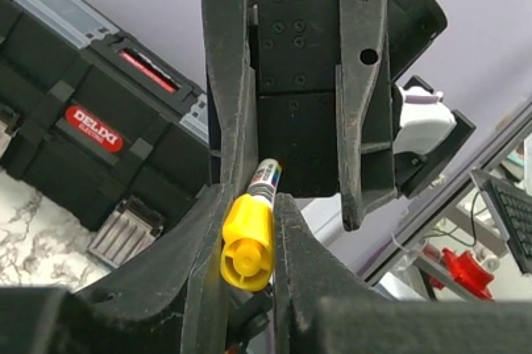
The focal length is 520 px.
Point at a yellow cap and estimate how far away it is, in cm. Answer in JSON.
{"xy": [246, 229], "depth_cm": 12.2}
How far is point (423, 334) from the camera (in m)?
0.033
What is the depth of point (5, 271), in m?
0.573
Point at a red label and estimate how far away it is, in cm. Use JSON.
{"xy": [95, 128], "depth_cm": 64.4}
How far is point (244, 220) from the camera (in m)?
0.127
